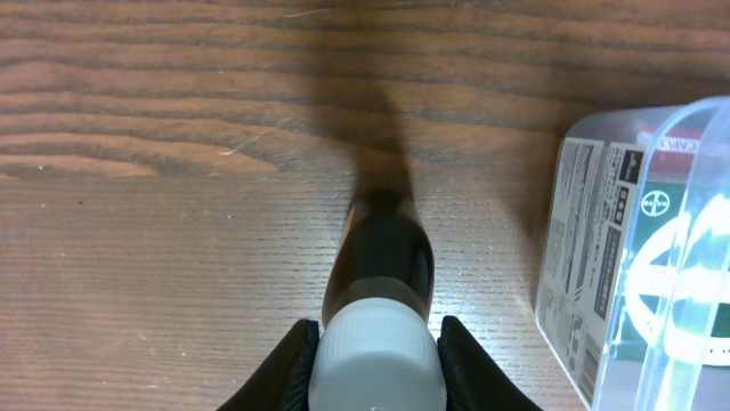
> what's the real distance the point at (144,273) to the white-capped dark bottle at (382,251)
~15.0 centimeters
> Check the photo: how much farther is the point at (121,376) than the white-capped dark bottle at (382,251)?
~9.7 centimeters
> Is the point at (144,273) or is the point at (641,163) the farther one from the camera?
The point at (144,273)
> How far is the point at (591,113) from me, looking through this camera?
~16.7 centimeters
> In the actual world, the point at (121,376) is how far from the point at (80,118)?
~14.7 centimeters
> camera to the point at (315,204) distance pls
~18.4 centimeters
